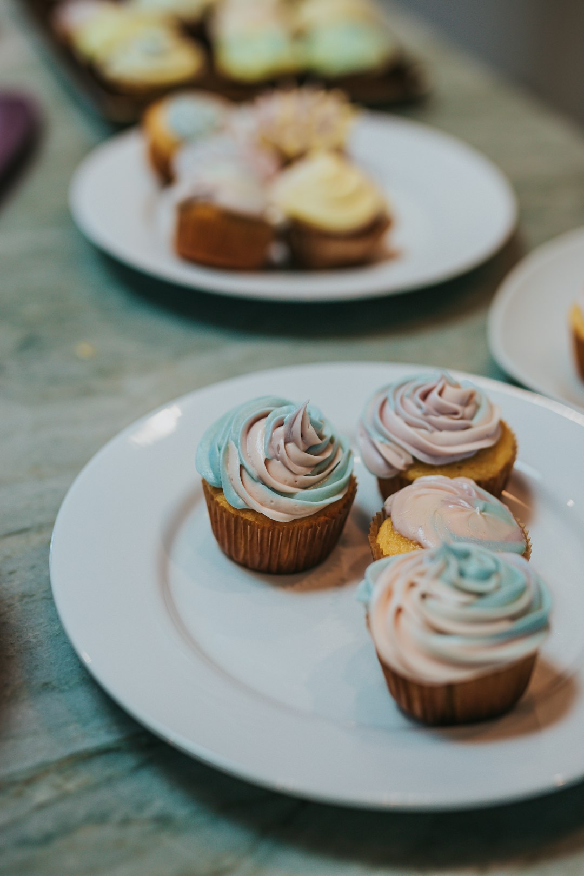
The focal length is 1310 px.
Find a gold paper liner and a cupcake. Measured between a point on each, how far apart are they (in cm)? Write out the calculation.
Gold paper liner: pixel (459, 695), depth ≈ 49.9 cm
Cupcake: pixel (456, 629), depth ≈ 49.5 cm
Offset across the image ≈ 2.6 cm
Depth offset = 49.9 − 49.5 = 0.4 cm
Straight-line distance = √(offset across the image² + depth offset²) = √(2.6² + 0.4²) = 2.6 cm
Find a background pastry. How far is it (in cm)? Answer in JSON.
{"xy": [331, 211], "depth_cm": 79.5}
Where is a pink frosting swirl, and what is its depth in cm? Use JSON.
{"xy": [453, 515], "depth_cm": 55.2}
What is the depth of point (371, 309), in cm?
78.2
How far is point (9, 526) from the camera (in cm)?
61.2
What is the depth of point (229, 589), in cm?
57.7
